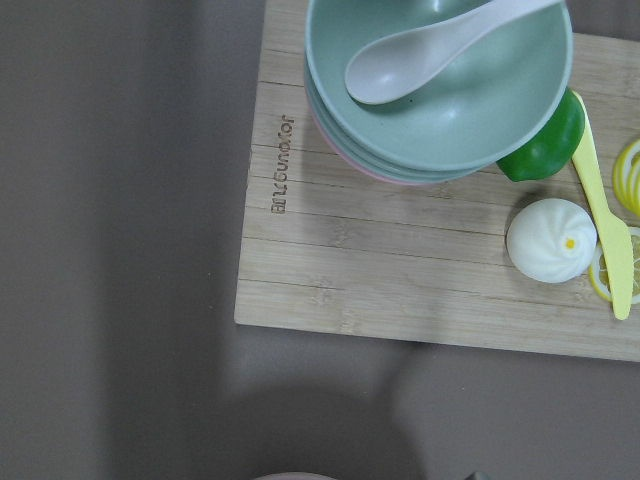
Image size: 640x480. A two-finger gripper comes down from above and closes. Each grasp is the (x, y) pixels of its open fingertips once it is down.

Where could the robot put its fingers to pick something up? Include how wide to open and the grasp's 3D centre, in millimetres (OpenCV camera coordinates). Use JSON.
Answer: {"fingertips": [[536, 295], [549, 184]], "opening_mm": 81, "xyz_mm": [160, 1, 335]}

